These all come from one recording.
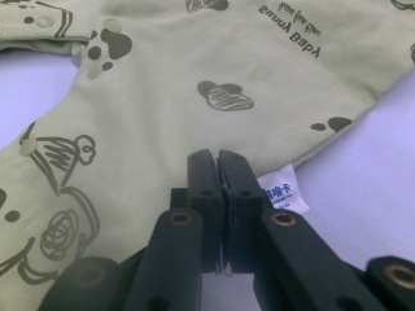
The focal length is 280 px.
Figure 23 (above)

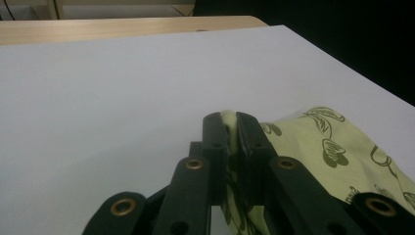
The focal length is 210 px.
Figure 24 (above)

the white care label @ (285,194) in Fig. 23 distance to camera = 11 centimetres
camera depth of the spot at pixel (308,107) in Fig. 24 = 31 centimetres
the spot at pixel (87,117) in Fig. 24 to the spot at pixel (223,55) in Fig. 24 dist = 23 centimetres
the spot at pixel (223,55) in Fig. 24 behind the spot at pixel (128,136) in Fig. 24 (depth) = 15 centimetres
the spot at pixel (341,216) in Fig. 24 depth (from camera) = 5 centimetres
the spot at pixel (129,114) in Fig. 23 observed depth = 13 centimetres
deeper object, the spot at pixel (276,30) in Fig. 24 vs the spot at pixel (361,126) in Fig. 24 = the spot at pixel (276,30) in Fig. 24
